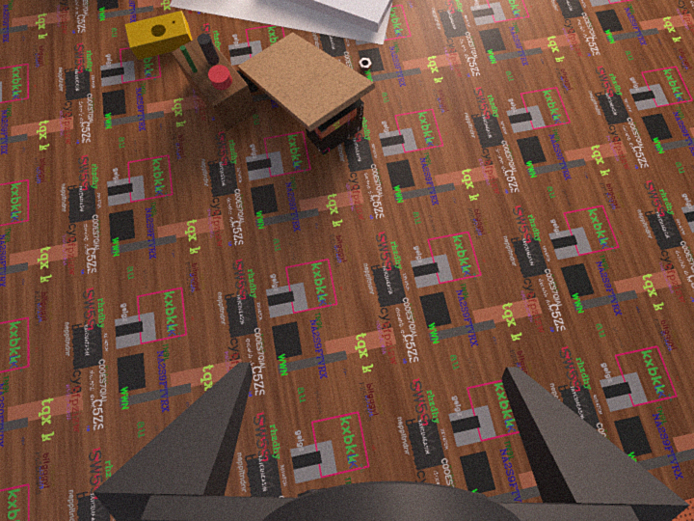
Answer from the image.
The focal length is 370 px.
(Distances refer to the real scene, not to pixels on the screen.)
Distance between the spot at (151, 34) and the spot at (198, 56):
9 cm
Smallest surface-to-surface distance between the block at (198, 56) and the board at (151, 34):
4 cm
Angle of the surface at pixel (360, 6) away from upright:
90°
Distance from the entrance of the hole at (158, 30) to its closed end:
1 cm
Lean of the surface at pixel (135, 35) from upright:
90°
